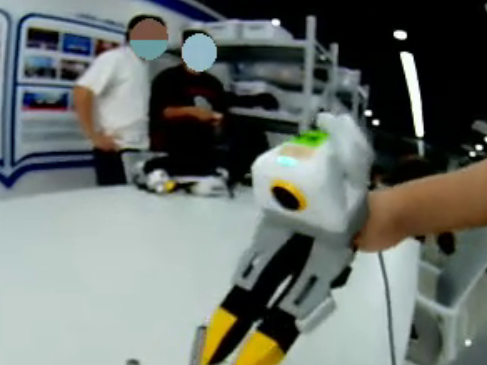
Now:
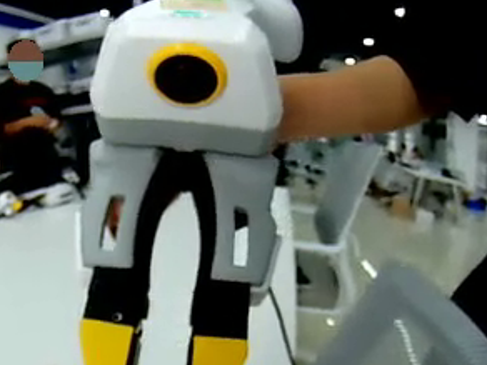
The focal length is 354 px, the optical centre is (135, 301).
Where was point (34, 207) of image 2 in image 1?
[184, 191]
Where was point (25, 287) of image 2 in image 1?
[173, 258]
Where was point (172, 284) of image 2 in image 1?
hidden
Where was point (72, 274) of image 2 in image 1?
[217, 259]
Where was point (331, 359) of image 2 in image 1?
out of view
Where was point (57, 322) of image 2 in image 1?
[200, 296]
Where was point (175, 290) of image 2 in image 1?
hidden
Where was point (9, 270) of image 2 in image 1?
[158, 240]
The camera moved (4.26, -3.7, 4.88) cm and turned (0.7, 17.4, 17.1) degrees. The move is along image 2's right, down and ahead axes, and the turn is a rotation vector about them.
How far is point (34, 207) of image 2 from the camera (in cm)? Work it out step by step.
In image 1: (184, 191)
Lens distortion: too large to triangulate
Estimated depth ~ 130.7 cm
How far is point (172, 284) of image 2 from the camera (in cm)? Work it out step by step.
In image 1: hidden, so can't triangulate
Estimated depth ~ 59.0 cm
